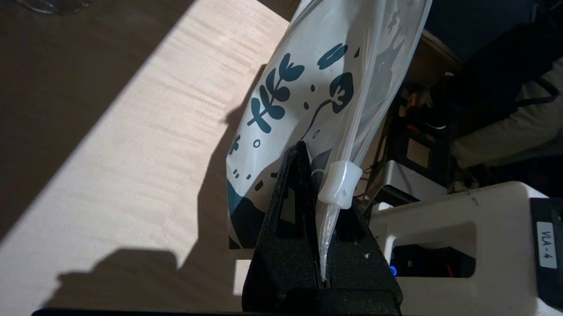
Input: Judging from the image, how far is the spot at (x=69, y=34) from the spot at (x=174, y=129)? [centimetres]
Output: About 10.8 centimetres
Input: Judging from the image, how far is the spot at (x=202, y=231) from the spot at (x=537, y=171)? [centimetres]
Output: About 194.1 centimetres
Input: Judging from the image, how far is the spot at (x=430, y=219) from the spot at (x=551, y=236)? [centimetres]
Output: About 13.3 centimetres
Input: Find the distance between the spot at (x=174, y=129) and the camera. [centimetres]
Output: About 23.6 centimetres
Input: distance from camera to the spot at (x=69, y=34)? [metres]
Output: About 0.223 metres
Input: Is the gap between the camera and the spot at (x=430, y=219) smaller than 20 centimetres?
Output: No
